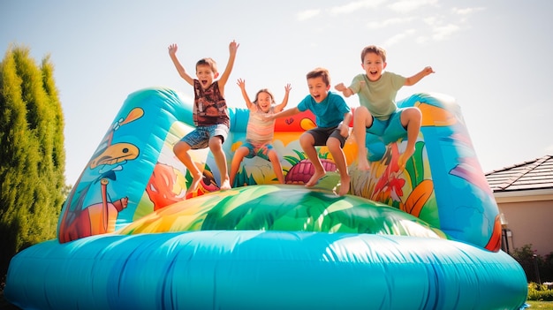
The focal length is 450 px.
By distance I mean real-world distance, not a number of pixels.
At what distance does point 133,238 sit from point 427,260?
5.52ft

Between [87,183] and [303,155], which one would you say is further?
[303,155]

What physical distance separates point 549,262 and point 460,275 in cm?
685

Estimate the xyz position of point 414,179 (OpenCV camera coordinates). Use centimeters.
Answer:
(111, 20, 360)

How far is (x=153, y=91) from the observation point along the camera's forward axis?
411 centimetres

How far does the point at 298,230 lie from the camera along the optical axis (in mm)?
2727

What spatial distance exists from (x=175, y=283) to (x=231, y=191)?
139 cm

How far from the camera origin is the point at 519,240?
8594 mm

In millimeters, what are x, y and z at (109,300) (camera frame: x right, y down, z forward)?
(-895, 779, 2389)

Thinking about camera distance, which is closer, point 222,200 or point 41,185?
point 222,200

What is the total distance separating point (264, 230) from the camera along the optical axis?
2.72m

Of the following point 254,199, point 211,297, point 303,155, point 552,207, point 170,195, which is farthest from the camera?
point 552,207

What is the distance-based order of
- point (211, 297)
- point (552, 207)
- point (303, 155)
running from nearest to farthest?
point (211, 297) → point (303, 155) → point (552, 207)

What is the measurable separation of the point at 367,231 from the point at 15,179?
422 centimetres

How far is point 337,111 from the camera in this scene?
12.0ft

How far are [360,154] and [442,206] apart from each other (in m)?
0.71

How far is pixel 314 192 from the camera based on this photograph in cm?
339

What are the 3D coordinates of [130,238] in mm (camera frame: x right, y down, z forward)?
(-867, 498, 2650)

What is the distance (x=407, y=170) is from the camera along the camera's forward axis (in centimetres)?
371

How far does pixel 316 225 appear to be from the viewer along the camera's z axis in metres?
2.78

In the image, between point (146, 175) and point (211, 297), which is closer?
point (211, 297)

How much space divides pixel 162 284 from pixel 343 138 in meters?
1.82

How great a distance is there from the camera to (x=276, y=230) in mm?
2633
